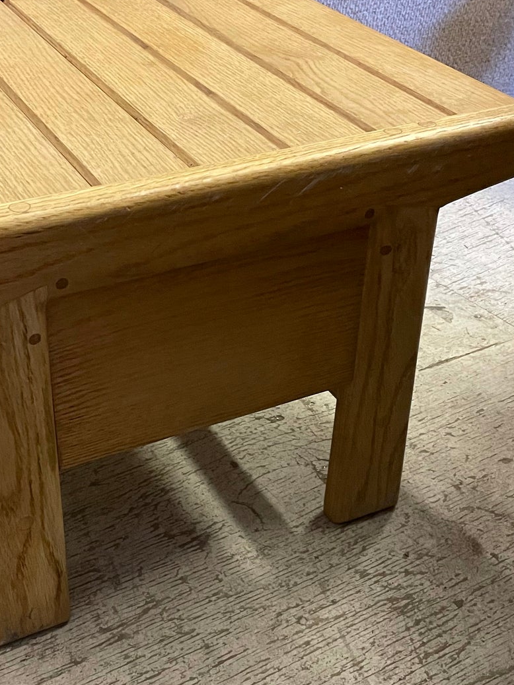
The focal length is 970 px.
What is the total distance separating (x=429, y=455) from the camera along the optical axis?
1119mm

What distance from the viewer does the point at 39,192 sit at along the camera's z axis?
26.7 inches

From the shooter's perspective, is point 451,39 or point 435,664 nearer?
point 435,664

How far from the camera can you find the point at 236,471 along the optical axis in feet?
3.54

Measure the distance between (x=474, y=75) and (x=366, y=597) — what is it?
1.21 m

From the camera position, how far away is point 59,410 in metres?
0.79

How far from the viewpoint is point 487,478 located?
1.09m

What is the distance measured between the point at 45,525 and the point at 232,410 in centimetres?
20

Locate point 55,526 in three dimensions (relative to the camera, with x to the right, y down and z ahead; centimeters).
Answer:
(-17, 16, 83)

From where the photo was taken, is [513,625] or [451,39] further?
[451,39]

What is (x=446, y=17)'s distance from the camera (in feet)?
5.74

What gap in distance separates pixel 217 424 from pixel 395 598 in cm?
29

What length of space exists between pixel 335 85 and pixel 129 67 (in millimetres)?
190

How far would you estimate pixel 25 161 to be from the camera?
2.37ft

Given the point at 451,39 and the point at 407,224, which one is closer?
the point at 407,224

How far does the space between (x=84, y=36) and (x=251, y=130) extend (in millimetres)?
279

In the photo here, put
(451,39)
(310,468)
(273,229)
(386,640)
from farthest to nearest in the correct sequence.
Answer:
(451,39) → (310,468) → (386,640) → (273,229)

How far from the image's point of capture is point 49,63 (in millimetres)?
900

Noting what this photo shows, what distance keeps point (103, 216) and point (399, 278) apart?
321 millimetres

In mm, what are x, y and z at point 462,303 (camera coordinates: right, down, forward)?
(286, -55, 1392)

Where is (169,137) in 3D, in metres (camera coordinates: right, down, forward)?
(-0.07, -0.16, 0.77)

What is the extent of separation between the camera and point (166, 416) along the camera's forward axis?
0.85 m

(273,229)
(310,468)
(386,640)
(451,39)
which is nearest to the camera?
(273,229)
